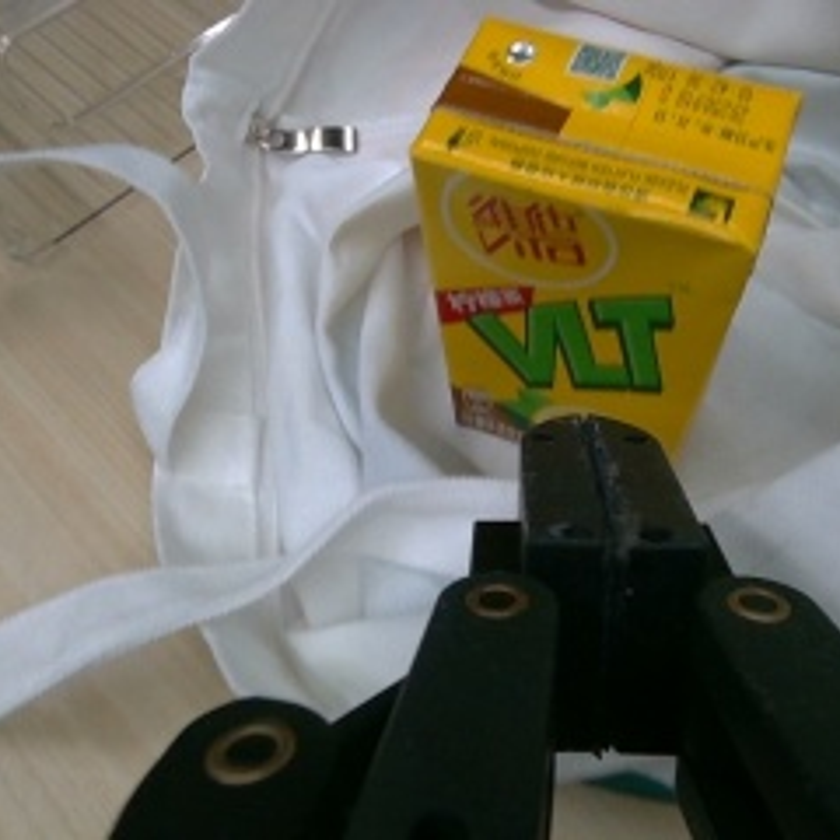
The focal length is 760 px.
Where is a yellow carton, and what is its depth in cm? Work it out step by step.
Pixel: (596, 155)
Opposite edges: (420, 207), (740, 286)
Apparent size = √((740 - 420)² + (286 - 207)²) = 330 px
Real size ≈ 6.0 cm
Depth = focal length × real size / apparent size = 760 × 6.0 / 330 = 13.8 cm
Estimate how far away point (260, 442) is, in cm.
21.8
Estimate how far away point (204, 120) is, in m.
0.231
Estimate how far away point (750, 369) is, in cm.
22.5
